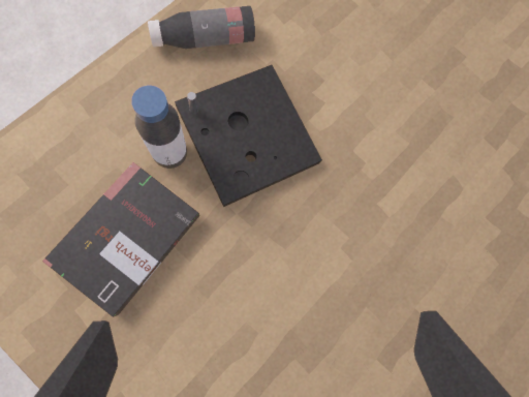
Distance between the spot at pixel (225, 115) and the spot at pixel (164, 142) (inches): 4.5 inches
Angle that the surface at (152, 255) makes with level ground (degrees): 0 degrees
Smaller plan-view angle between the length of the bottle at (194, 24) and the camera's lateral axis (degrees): 12 degrees
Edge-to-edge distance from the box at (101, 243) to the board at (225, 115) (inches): 1.2 inches
